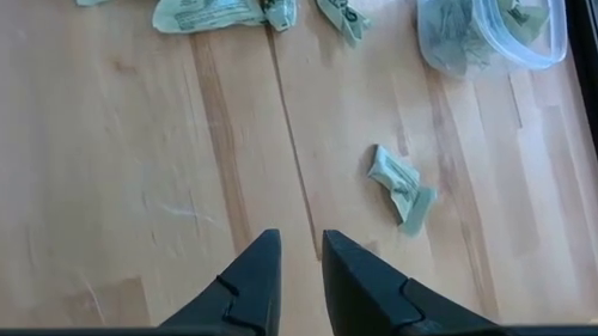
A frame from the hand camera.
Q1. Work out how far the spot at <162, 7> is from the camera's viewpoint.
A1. 170 millimetres.

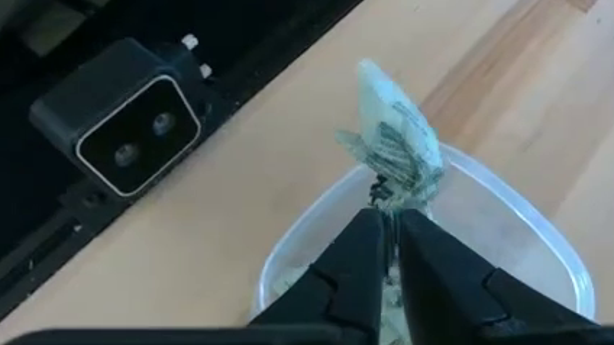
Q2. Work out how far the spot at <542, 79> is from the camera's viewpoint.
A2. 227 millimetres.

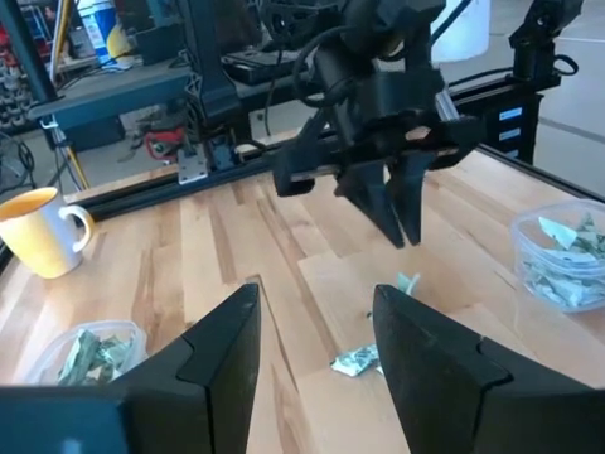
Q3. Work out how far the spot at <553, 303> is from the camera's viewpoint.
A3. 341 millimetres.

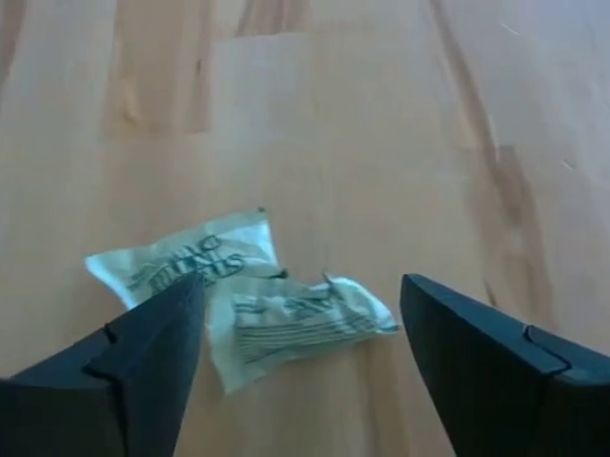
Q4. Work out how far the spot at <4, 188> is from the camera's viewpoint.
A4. 144 millimetres.

